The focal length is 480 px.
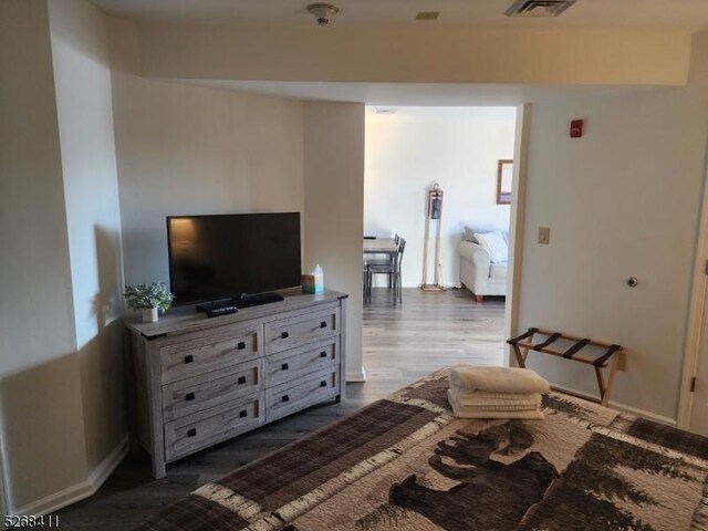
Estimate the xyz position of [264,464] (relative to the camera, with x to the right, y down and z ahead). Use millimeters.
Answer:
(-266, 594, 1434)

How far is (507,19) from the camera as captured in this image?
2.55 metres

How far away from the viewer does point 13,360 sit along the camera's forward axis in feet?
6.88

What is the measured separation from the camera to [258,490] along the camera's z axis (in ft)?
4.28

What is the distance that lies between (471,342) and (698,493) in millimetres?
3446

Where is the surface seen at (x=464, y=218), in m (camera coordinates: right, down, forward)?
(1.67, -0.71, 7.29)

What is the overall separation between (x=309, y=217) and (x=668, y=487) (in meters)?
2.72

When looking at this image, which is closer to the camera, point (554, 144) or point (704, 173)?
point (704, 173)

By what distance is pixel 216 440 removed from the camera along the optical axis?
272 cm

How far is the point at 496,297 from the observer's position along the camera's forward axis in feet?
21.7

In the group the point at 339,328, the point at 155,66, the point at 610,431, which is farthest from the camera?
the point at 339,328

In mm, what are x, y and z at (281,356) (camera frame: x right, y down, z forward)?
(-449, 566, 2975)

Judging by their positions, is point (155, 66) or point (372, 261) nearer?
point (155, 66)

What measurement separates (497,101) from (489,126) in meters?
3.98

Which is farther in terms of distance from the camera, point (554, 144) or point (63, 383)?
point (554, 144)

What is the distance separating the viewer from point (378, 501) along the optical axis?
4.12 feet

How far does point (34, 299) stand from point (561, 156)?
10.6ft

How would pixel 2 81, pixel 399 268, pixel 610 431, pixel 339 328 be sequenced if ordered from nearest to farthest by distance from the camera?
1. pixel 610 431
2. pixel 2 81
3. pixel 339 328
4. pixel 399 268

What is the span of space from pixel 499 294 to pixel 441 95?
386 cm

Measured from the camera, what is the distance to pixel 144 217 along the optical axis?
2.80 meters

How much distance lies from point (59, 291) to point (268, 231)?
1.26 metres

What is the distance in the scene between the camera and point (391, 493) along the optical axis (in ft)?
4.22

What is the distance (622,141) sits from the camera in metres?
3.02
